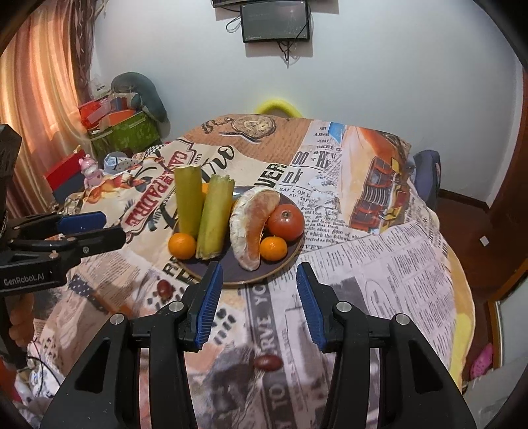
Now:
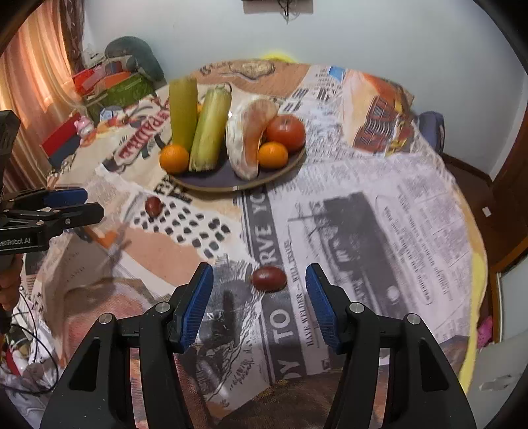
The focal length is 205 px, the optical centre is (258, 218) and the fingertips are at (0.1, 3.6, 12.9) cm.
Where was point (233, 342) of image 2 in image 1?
[239, 408]
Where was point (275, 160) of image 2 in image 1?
[275, 254]
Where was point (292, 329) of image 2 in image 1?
[286, 398]
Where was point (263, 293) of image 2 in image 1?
[263, 372]
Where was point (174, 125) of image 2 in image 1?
[180, 210]
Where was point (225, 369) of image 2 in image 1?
[234, 427]
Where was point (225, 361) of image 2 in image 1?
[233, 422]
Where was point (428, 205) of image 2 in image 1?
[416, 279]
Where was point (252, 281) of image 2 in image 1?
[255, 365]
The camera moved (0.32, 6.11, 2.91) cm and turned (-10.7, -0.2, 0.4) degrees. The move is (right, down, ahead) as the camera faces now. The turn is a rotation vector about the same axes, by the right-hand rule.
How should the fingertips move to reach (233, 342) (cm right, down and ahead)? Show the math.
Same point in image 1: (239, 408)
Lens distortion: too large to triangulate
Depth: about 13.1 cm
Right of the camera: about -1.9 cm
Down from the camera: about 9.2 cm
Offset = (right, down, depth) - fingertips = (-1.9, 9.2, 13.1) - (0.1, 3.6, 12.9) = (-2.0, 5.6, 0.2) cm
Would closing now pinch that exact spot? no
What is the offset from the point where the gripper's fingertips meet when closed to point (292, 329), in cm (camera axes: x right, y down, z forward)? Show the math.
Same point in image 1: (286, 398)
Lens distortion: too large to triangulate
Depth: about 13.9 cm
Right of the camera: about 2.6 cm
Down from the camera: about 8.5 cm
Offset = (right, down, depth) - fingertips = (2.6, 8.5, 13.9) - (0.1, 3.6, 12.9) = (2.5, 4.9, 1.0) cm
Would closing now pinch that exact spot? no
